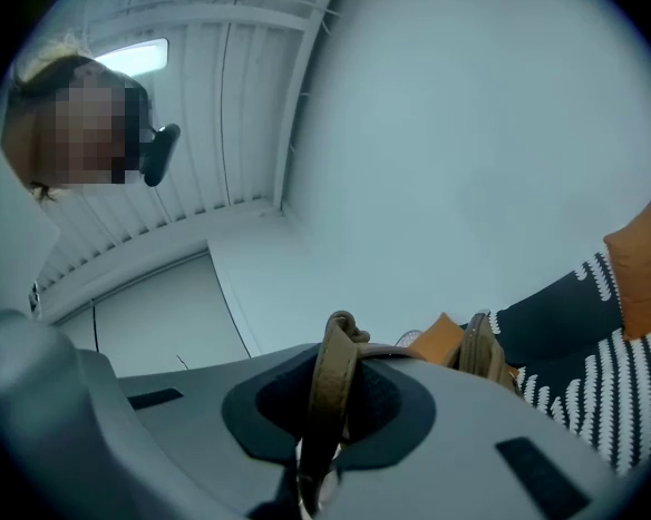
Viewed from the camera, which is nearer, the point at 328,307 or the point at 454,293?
the point at 454,293

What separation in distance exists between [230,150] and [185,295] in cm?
162.1

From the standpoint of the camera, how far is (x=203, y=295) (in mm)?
1640

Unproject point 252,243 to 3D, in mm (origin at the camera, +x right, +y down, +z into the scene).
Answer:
(-826, -188, 1823)

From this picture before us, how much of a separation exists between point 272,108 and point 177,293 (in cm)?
217.4

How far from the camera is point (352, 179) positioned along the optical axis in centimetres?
116.0

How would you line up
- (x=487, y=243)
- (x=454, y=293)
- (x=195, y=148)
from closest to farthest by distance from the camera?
1. (x=487, y=243)
2. (x=454, y=293)
3. (x=195, y=148)

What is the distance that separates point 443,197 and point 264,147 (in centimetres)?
168.6

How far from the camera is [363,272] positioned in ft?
4.691

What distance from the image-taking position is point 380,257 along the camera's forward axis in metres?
1.217

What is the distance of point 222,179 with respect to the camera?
1.556 m

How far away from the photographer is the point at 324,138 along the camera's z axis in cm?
120.7

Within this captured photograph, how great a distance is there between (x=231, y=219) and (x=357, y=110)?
5.549 feet

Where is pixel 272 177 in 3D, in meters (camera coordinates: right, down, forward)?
(-0.646, -0.998, 1.882)

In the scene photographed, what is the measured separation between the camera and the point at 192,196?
149.5 cm

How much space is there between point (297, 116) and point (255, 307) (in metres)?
1.912

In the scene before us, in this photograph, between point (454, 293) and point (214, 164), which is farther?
point (214, 164)

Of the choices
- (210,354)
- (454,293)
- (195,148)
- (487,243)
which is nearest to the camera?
(487,243)

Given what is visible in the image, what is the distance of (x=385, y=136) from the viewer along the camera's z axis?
828mm

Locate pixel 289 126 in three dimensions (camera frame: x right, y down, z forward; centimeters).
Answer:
(-33.7, -121.3, 128.1)

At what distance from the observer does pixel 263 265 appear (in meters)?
1.740

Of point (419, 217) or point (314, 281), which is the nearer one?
point (419, 217)

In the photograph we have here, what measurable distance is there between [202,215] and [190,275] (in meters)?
0.728
